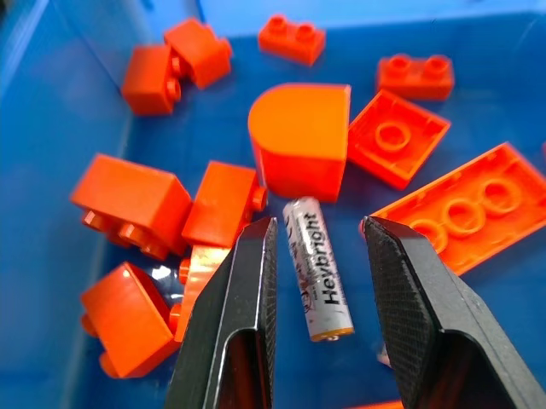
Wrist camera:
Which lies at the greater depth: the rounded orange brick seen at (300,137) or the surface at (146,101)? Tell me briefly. The surface at (146,101) is the farther one.
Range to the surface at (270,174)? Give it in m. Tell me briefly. Looks like 0.139 m.
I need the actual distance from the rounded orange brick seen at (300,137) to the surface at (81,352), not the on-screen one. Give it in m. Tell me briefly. I get 0.115 m.
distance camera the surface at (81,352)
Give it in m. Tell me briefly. Maybe 0.124 m.
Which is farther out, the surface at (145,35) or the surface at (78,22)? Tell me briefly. I'd go with the surface at (145,35).
